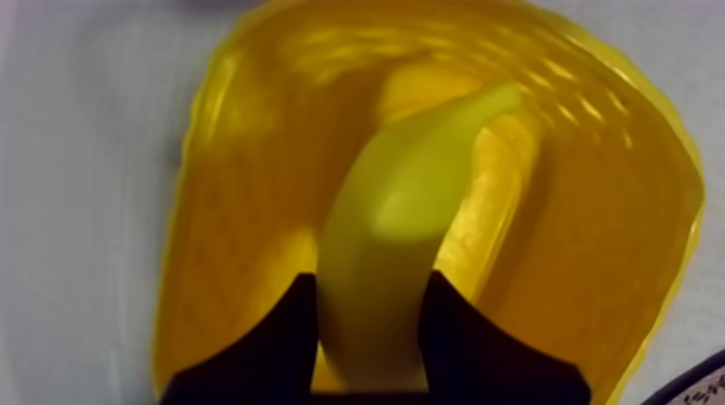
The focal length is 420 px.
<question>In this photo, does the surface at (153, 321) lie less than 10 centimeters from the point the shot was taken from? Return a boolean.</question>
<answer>False</answer>
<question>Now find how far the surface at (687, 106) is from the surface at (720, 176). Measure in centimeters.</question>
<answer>Somewhere around 5.7 centimeters.</answer>
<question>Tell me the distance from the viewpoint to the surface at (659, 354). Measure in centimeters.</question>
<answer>It's about 23.4 centimeters away.</answer>
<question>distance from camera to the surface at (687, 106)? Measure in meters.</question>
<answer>0.205 meters.</answer>
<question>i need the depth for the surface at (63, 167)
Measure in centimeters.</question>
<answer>Close to 26.3 centimeters.</answer>
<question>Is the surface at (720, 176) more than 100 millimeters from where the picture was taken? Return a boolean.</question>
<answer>True</answer>
